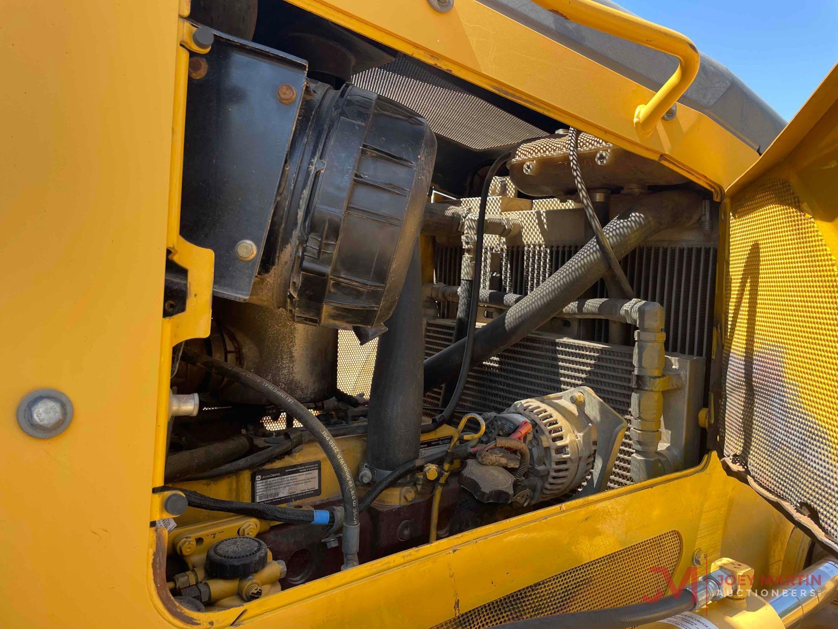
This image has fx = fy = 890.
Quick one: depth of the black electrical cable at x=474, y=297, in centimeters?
about 164.5 cm
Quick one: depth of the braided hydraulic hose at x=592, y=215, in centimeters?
about 148.5 cm
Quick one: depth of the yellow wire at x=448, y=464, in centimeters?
about 136.0 cm
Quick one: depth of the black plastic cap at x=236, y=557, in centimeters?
about 107.8 cm
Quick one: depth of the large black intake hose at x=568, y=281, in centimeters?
about 156.5 cm
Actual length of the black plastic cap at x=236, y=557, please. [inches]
about 3.0 in
